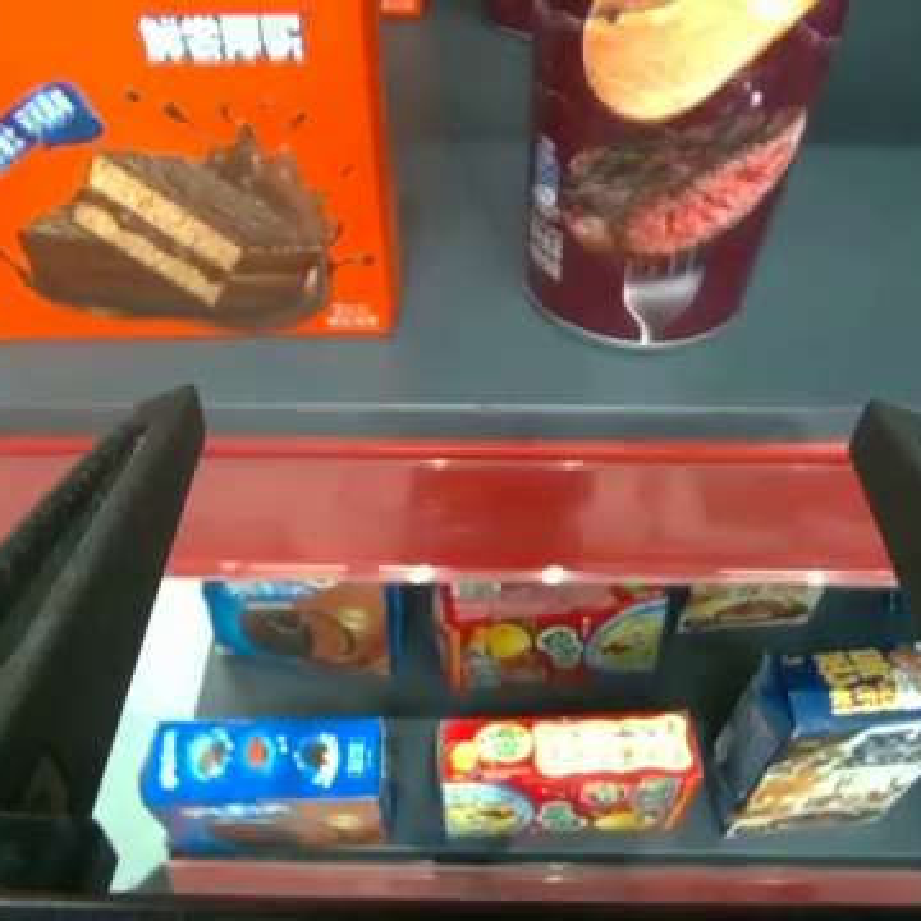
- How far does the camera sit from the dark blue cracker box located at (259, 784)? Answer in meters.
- 0.456 meters.
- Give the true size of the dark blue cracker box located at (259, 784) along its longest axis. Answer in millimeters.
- It's about 135 millimeters long.
